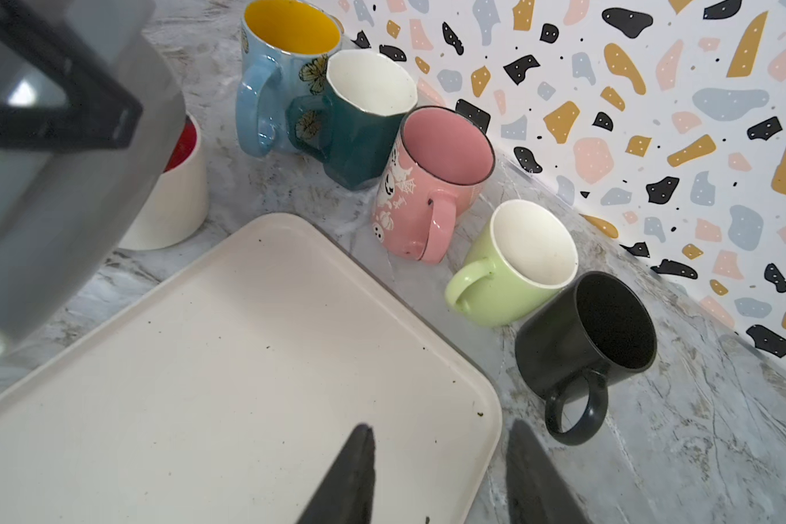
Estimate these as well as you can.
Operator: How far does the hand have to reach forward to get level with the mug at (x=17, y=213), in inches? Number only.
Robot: 1.3
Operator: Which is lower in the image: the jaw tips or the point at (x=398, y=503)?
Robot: the point at (x=398, y=503)
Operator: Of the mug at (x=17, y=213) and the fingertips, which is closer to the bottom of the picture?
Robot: the fingertips
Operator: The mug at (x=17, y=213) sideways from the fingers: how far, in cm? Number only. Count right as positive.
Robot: -11.2
